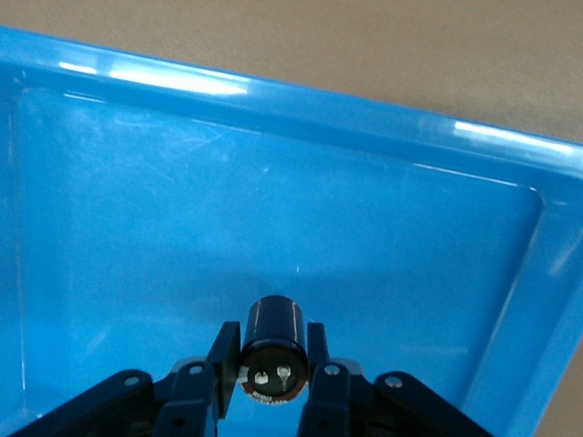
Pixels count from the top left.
depth at the capacitor at [271, 350] (millimetres)	143
the surface at [90, 227] camera distance (millimetres)	199
additional distance the surface at [154, 373] beyond the surface at [488, 197] (millimetres)	38
the surface at [473, 45] distance from viewpoint (millimetres)	171
the surface at [557, 352] depth from viewpoint (millimetres)	183
camera-to-surface at [526, 170] distance (millimetres)	162
estimated depth of the surface at [88, 148] (millimetres)	186
